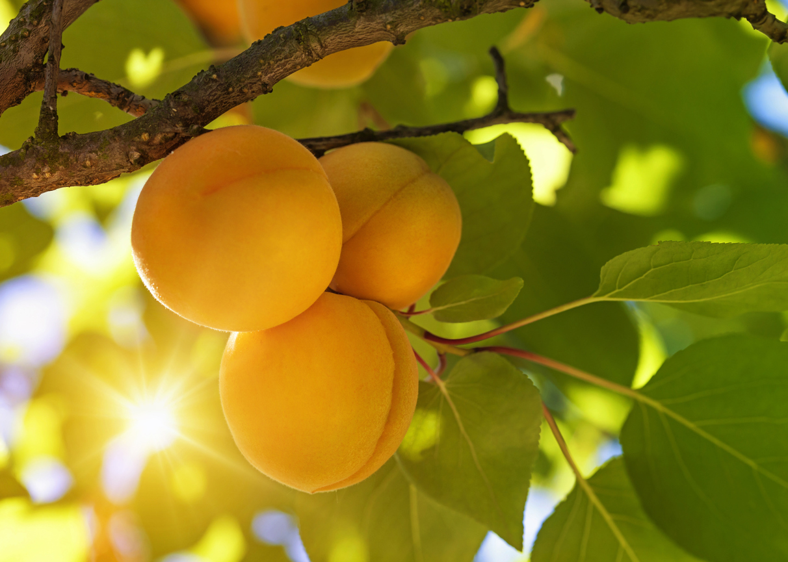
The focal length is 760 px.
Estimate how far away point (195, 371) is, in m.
0.30
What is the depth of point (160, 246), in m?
0.15
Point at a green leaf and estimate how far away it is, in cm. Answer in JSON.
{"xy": [478, 442], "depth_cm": 20.8}
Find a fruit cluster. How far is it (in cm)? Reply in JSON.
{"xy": [277, 280], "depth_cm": 15.1}
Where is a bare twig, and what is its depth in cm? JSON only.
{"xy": [457, 127], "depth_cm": 21.4}
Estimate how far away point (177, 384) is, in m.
0.31
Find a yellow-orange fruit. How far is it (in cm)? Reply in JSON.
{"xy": [237, 229], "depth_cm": 14.9}
